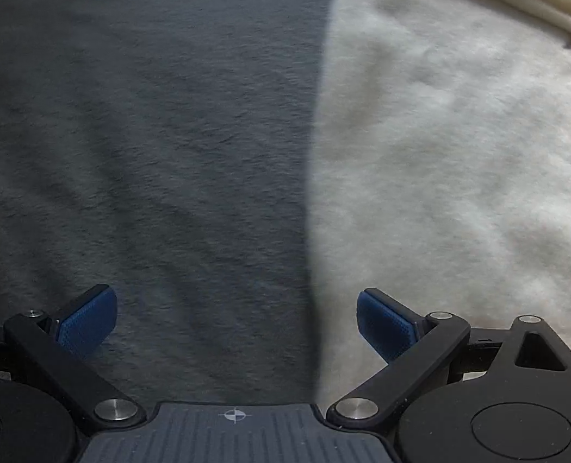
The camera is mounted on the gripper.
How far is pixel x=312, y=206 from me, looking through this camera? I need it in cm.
20.5 cm
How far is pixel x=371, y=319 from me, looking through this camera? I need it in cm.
13.4 cm
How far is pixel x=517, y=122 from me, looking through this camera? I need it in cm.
23.3 cm
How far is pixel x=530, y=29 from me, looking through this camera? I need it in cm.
26.5 cm
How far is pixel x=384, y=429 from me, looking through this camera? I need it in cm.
6.8 cm
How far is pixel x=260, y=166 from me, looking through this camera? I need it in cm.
21.5 cm
